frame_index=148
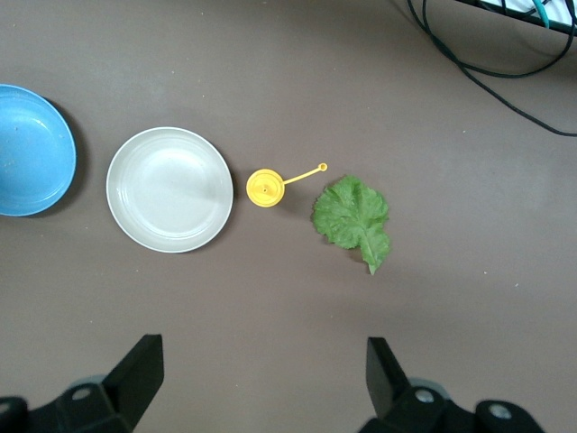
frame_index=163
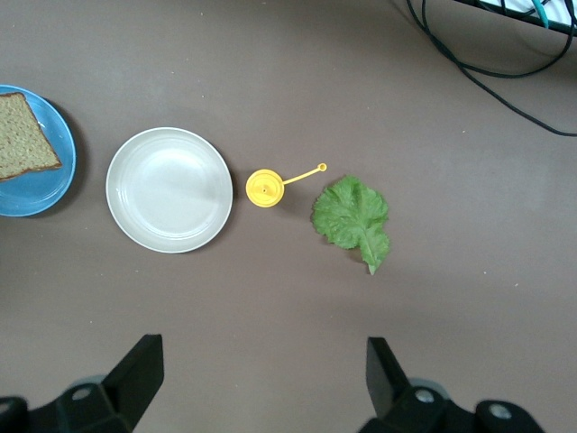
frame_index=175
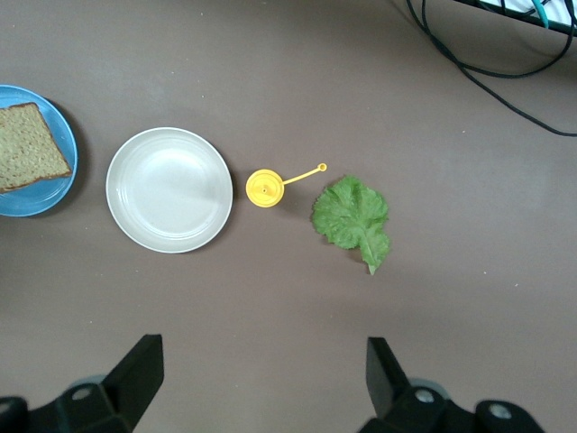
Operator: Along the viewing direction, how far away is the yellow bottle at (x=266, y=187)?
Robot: 16.8 inches.
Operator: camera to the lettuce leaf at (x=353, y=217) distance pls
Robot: 22.8 inches.
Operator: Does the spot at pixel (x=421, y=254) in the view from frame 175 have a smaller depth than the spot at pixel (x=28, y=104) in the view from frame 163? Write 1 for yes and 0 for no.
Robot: 0
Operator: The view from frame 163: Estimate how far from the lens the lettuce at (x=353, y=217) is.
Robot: 22.8 inches.
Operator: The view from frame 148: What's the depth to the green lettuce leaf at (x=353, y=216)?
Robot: 22.8 inches.
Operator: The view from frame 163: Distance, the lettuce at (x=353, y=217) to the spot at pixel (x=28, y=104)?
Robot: 20.0 inches.
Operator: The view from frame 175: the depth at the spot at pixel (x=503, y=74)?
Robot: 22.3 inches.
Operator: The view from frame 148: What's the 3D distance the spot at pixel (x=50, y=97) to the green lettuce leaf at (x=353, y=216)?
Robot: 20.4 inches.
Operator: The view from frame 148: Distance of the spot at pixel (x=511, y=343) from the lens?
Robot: 25.1 inches.
